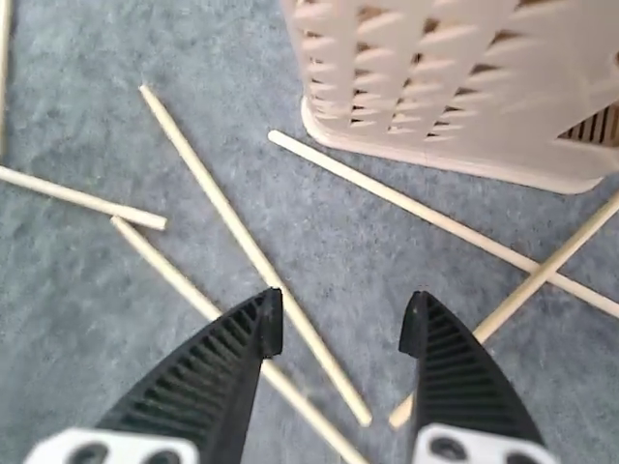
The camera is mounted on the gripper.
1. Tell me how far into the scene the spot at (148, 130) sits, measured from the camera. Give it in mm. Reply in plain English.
The camera is separated from the spot at (148, 130) by 218 mm.
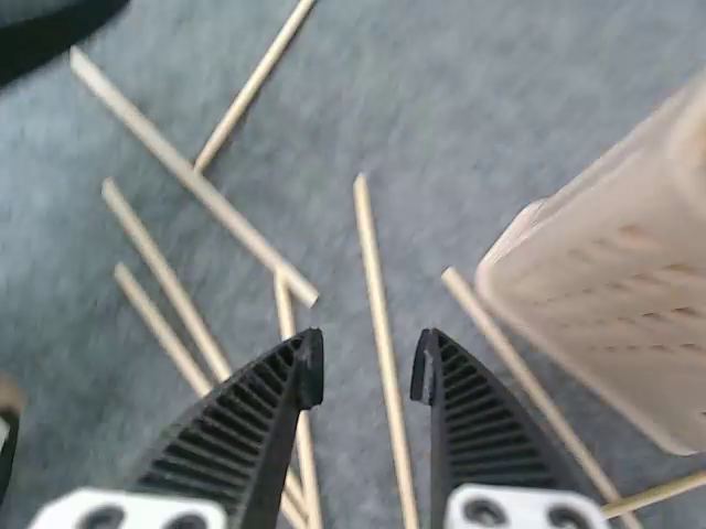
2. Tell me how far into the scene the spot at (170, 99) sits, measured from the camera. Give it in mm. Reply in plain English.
The camera is separated from the spot at (170, 99) by 275 mm.
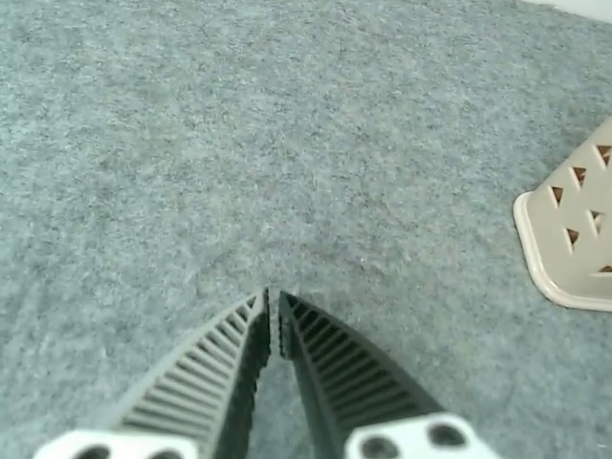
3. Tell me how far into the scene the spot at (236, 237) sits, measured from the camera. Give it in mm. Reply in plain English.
The camera is separated from the spot at (236, 237) by 207 mm.
